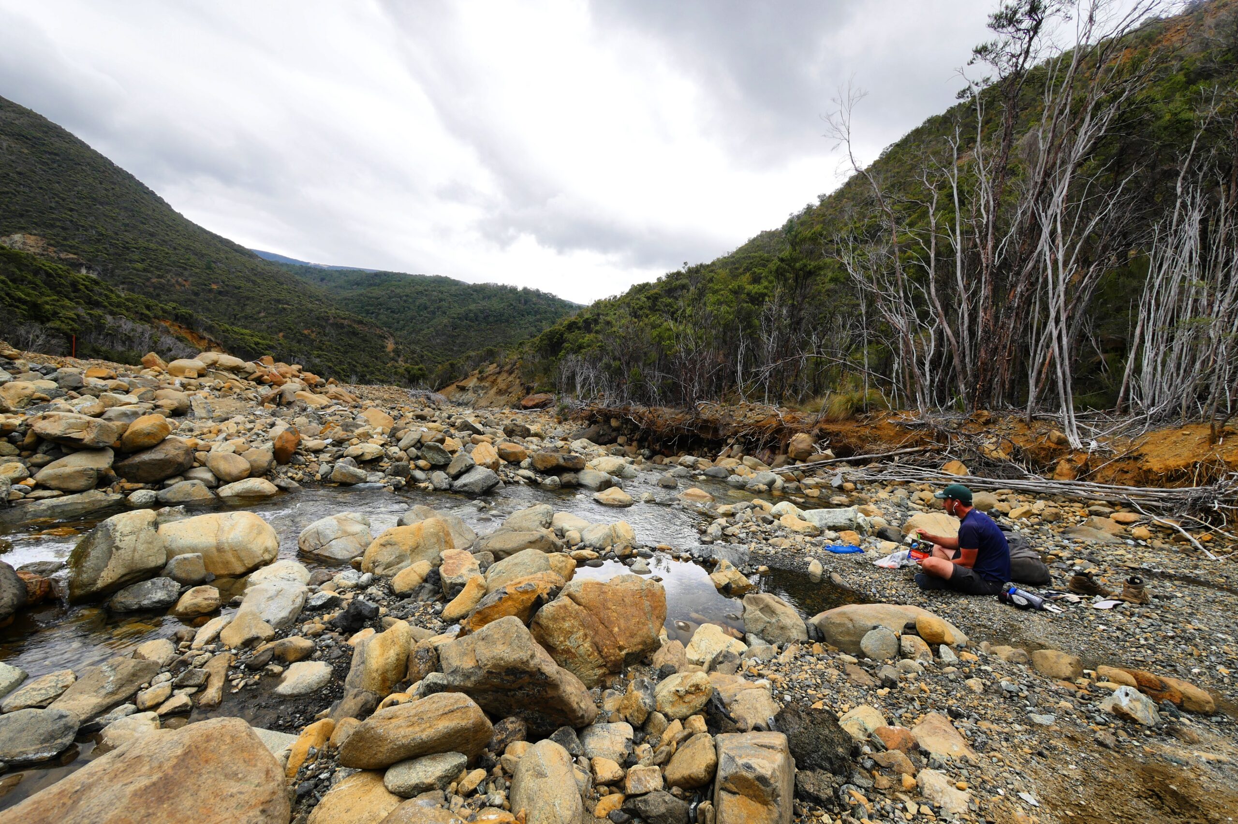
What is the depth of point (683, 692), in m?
2.750
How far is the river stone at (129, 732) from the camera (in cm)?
259.2
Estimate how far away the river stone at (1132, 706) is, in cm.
265.6
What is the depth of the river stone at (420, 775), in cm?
209.0
